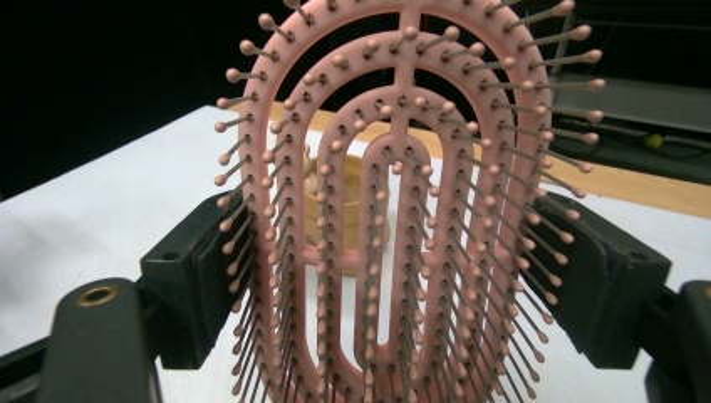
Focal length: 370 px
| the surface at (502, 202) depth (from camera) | 8.0 cm |
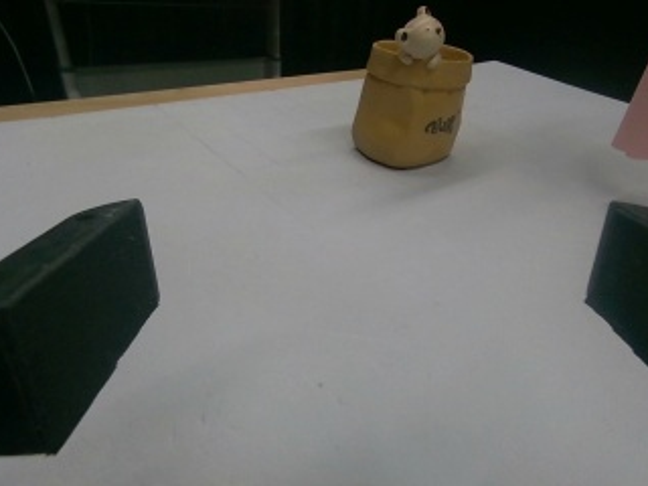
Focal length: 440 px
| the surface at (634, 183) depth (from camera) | 34.5 cm |
